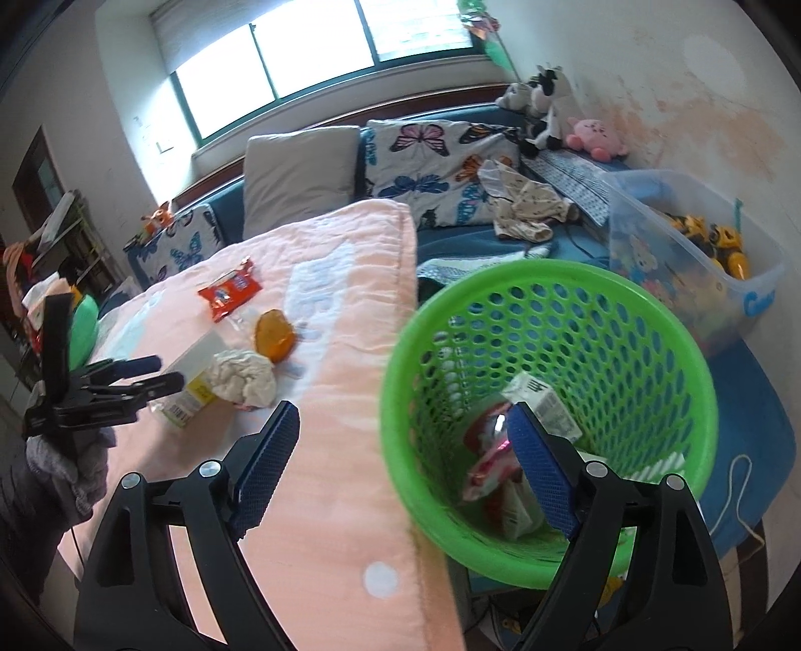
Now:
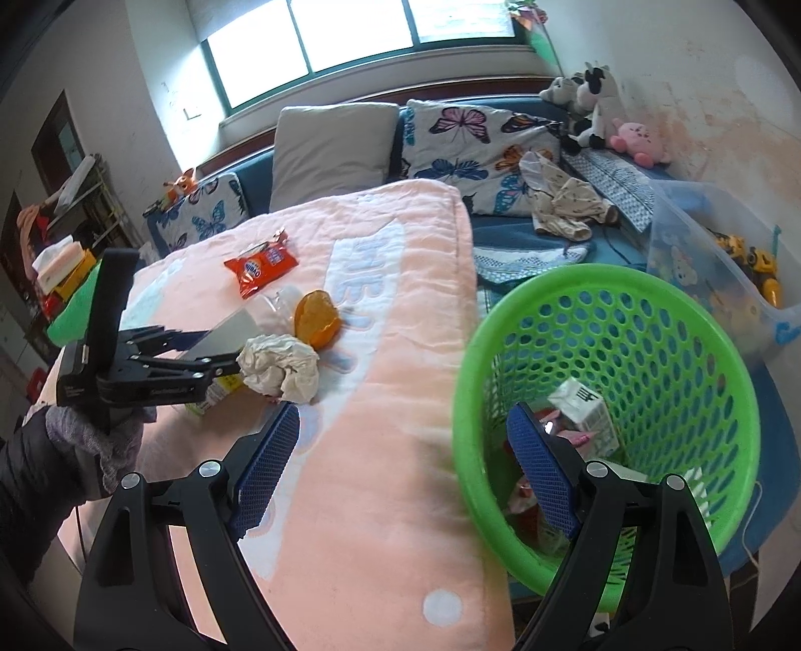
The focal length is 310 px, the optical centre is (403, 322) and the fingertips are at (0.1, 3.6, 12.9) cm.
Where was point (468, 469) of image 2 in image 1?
[393, 453]
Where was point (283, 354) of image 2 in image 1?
[243, 364]
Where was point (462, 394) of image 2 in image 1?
[387, 387]
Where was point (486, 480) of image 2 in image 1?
[414, 464]
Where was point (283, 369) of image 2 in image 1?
[244, 378]
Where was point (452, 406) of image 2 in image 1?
[380, 398]
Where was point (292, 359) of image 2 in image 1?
[250, 368]
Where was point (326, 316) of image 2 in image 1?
[282, 332]
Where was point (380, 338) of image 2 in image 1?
[327, 347]
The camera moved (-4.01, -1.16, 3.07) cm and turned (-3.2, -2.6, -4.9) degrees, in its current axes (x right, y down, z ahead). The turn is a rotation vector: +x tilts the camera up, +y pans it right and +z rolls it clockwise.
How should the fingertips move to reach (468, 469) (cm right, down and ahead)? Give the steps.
Match in image 1: (393, 453)
Lens distortion: too large to triangulate
Estimated depth ≈ 15.2 cm
Right of the camera ≈ 3.5 cm
Down from the camera ≈ 8.0 cm
From the fingertips = (right, down, depth) − fingertips = (3.5, 8.0, 15.2) − (0.1, 3.6, 12.9) = (3.4, 4.4, 2.3) cm
Would closing now pinch that exact spot? no
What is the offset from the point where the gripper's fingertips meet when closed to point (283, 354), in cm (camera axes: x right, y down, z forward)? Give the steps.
Match in image 1: (243, 364)
Lens distortion: too large to triangulate
Estimated depth ≈ 20.9 cm
Right of the camera ≈ -8.5 cm
Down from the camera ≈ 2.2 cm
From the fingertips = (right, down, depth) − fingertips = (-8.5, 2.2, 20.9) − (0.1, 3.6, 12.9) = (-8.6, -1.4, 8.0) cm
Would closing now pinch that exact spot? no
